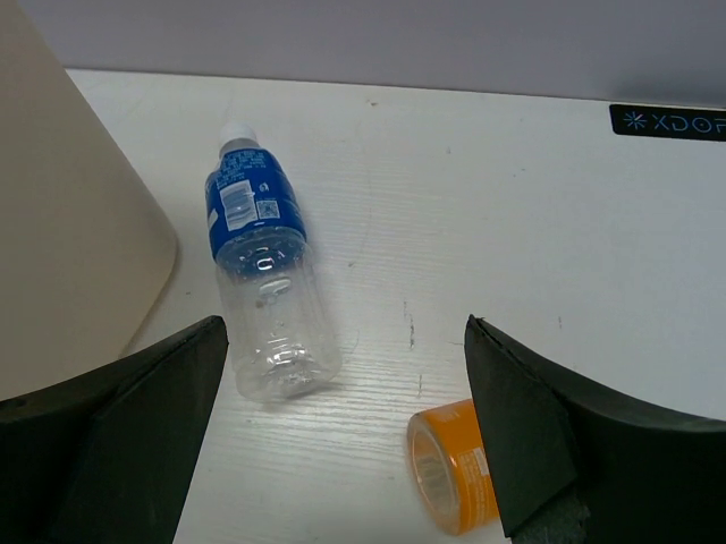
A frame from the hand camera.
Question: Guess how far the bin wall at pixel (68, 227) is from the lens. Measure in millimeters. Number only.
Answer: 238

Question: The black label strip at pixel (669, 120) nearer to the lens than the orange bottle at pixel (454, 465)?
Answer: no

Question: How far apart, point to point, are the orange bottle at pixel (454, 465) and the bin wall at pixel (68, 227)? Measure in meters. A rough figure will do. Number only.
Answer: 0.24

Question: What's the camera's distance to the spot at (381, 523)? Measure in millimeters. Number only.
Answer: 269

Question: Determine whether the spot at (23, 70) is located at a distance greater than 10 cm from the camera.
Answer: yes

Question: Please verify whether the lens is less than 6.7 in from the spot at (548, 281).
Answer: no

